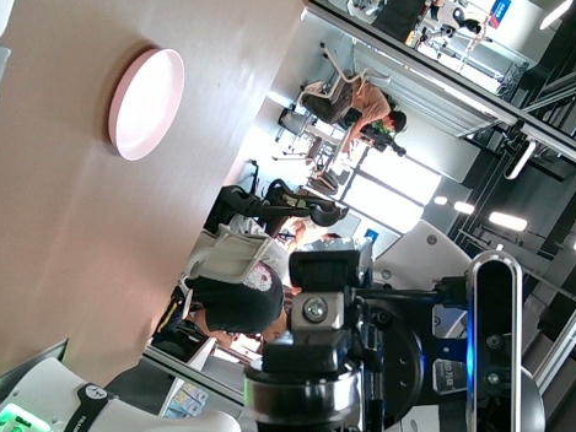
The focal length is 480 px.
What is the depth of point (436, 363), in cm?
28.4
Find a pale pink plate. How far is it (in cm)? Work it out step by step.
Location: (146, 101)
Endpoints: (120, 152), (171, 50)
Apparent size = √((171 - 120)² + (152 - 50)²) = 114 px
Physical size ≈ 17.2 cm
Distance from the camera = focal length · physical size / apparent size = 480 · 17.2 / 114 = 72.4 cm
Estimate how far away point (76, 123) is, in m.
0.617
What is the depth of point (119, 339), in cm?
125.6
